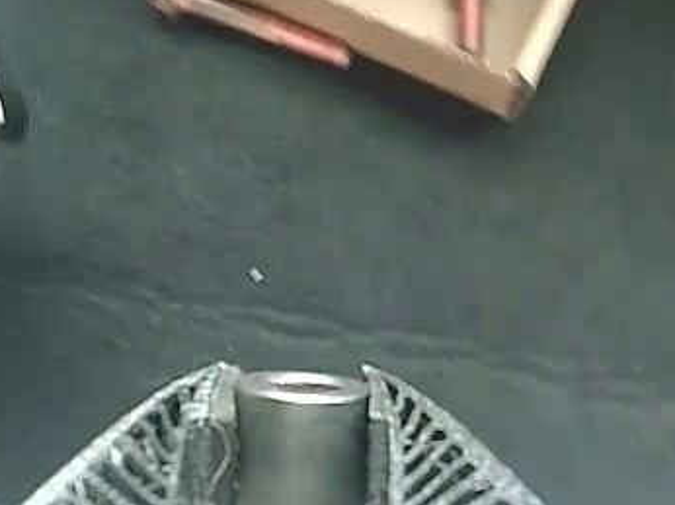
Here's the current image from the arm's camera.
If I'm looking through this camera, how far away is the spot at pixel (x=65, y=10)?
35.5 centimetres
Give the depth of the spot at pixel (x=166, y=69) relative to the camera.
35.0 centimetres
For the log: distance between the spot at pixel (x=166, y=435) and the spot at pixel (x=65, y=10)?
28.4 centimetres
Which is closer to the camera if you compare the spot at pixel (x=166, y=435) and the spot at pixel (x=151, y=318)?
The spot at pixel (x=166, y=435)
Tell me if the spot at pixel (x=277, y=201) is beyond 16 centimetres from the camera. Yes or no?
Yes
What's the range from the camera to the spot at pixel (x=162, y=310)?
33.5 centimetres
Find the distance between the spot at pixel (x=277, y=201) and the spot at pixel (x=225, y=182).
2.2 centimetres
